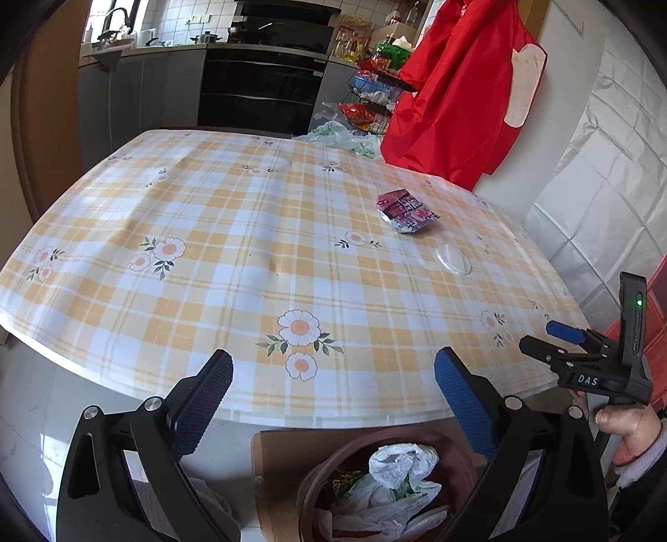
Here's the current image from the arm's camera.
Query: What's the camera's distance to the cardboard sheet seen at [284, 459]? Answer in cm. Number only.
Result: 40.8
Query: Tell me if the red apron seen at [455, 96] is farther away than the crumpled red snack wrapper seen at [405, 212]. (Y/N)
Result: Y.
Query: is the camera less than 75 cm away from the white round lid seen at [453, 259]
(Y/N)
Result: Y.
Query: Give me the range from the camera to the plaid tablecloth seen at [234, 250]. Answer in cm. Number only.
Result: 26.9
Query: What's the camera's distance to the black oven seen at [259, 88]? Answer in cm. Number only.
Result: 143.7
